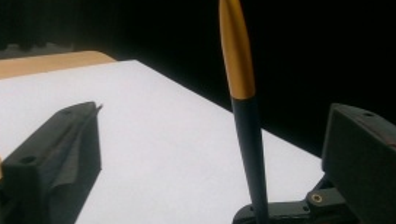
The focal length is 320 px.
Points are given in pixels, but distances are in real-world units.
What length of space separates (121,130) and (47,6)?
217.2 centimetres

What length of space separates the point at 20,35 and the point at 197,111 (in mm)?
2096

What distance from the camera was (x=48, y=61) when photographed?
0.528 metres

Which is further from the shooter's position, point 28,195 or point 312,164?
point 312,164

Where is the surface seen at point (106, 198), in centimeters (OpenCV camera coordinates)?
(-8.3, 7.8, 28.3)

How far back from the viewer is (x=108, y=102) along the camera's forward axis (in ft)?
1.435

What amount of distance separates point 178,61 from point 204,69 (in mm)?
148

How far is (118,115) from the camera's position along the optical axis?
41.5 cm

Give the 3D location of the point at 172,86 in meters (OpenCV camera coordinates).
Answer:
(-0.046, -0.045, 0.557)

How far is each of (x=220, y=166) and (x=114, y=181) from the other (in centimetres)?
13.6

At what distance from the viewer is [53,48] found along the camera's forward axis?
2.372m

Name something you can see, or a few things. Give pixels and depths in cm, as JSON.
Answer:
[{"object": "paintbrush", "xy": [240, 89], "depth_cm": 9.2}]

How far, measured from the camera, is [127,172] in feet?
1.062

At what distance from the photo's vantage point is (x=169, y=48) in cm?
148.4

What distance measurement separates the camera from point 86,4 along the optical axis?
1.472m

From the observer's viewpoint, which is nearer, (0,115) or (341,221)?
(341,221)

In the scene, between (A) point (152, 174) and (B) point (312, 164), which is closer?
(A) point (152, 174)

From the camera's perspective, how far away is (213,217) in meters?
0.307
